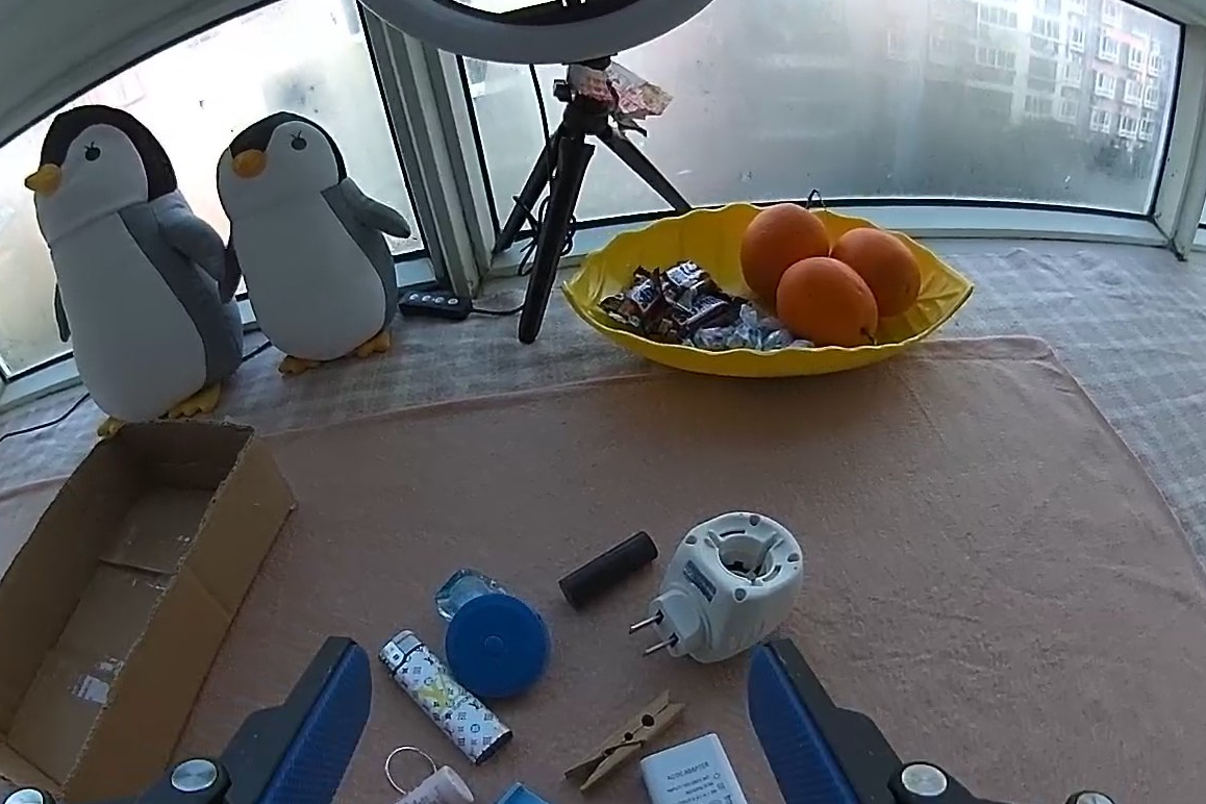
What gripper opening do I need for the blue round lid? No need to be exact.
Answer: Around 5 centimeters, I'd say.
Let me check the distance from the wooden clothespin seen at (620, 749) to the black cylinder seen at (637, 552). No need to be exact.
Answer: Best guess: 11 centimeters.
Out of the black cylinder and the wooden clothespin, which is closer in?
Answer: The wooden clothespin is closest.
